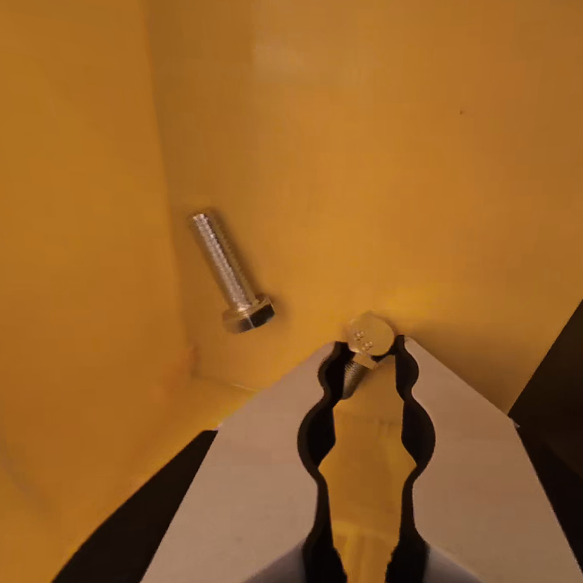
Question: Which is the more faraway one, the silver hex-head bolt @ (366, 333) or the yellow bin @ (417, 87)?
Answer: the silver hex-head bolt

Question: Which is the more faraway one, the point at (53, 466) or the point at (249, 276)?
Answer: the point at (249, 276)

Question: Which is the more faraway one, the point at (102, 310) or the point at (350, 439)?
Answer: the point at (350, 439)

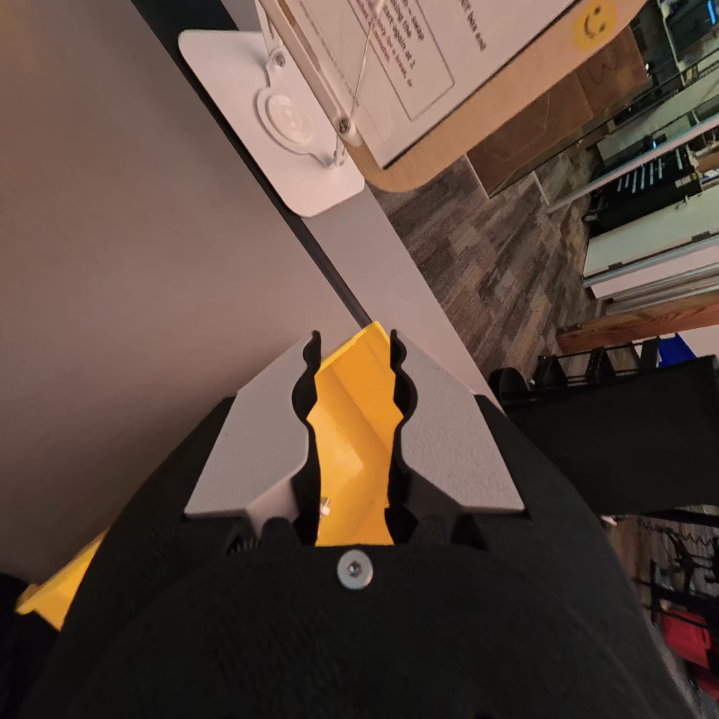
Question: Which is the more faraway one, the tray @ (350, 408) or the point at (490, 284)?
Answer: the point at (490, 284)

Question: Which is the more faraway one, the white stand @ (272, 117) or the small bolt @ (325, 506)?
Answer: the white stand

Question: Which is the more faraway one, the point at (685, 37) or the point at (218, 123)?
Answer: the point at (685, 37)

